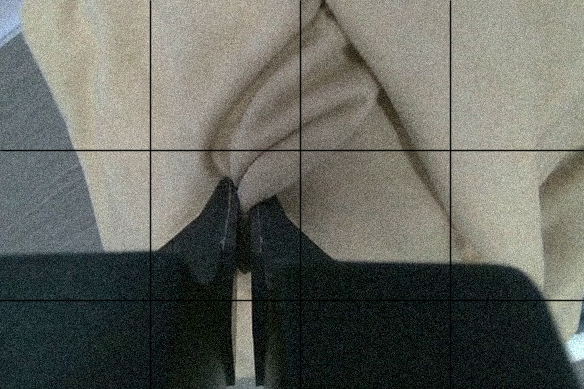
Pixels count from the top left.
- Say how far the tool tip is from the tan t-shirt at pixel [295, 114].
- 40 millimeters
